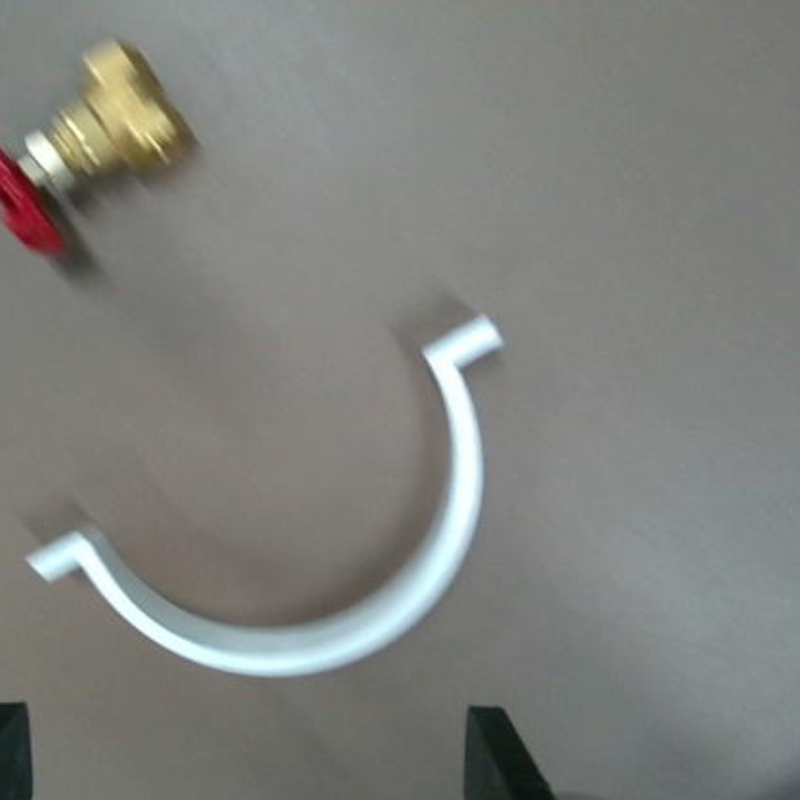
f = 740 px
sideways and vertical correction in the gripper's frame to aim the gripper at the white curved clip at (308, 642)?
right: 0.016 meters; down: 0.020 meters

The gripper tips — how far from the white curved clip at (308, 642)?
approximately 0.135 meters

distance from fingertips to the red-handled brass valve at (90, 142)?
approximately 0.207 meters

